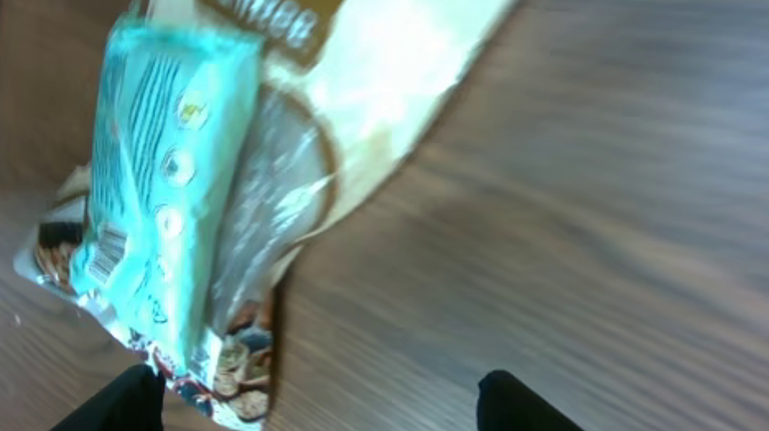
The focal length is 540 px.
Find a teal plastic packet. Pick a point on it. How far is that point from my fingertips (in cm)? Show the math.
Where the fingertips would meet: pixel (333, 395), depth ≈ 9.5 cm
Teal plastic packet: pixel (180, 73), depth ≈ 17.7 cm
Ahead = object depth - fingertip depth = 17.7 - 9.5 = 8.2 cm
Right of the fingertips ≈ -5.1 cm
Down from the fingertips ≈ -7.7 cm
Straight-line distance = sqrt(ahead^2 + right^2 + down^2) = sqrt(8.2^2 + (-5.1)^2 + (-7.7)^2) = 12.4 cm
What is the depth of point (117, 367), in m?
0.298
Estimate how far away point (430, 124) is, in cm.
20.3
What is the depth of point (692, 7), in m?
0.162
